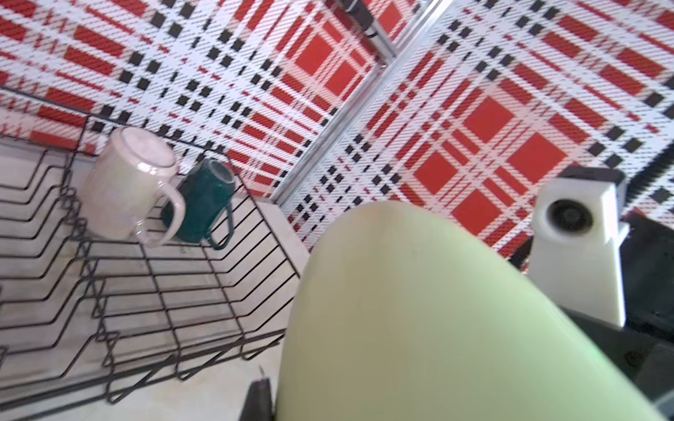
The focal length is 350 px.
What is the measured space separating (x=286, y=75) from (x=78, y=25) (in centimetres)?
38.2

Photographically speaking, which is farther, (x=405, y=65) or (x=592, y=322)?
(x=405, y=65)

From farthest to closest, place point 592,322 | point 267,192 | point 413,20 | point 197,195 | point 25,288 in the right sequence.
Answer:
point 267,192 → point 413,20 → point 197,195 → point 25,288 → point 592,322

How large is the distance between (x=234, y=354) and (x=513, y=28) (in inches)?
30.86

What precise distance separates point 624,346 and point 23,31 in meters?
0.64

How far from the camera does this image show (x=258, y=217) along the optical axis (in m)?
0.81

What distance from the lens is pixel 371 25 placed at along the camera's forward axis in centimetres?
69.6

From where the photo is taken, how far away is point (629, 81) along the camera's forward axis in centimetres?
67.1

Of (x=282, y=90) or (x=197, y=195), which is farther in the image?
(x=282, y=90)

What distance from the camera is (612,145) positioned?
2.212 feet

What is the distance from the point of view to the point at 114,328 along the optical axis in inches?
14.53

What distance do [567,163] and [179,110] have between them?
72.0 centimetres

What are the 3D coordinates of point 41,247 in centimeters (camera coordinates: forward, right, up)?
(36.3, -34.7, -4.1)

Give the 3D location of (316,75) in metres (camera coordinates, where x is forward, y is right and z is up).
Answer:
(0.766, -0.049, 0.279)

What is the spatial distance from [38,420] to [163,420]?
0.380 ft

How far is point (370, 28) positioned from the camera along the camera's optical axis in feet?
2.30

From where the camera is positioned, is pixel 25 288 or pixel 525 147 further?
pixel 525 147

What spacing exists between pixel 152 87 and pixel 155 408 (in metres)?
0.46

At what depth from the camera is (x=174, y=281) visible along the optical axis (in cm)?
48.3

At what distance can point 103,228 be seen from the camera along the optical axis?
406 millimetres

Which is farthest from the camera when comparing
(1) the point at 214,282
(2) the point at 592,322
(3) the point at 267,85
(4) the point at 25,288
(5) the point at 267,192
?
(5) the point at 267,192

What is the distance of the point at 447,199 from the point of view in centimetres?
79.2

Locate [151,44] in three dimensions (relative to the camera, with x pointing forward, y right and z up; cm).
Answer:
(50.0, -28.8, 24.3)
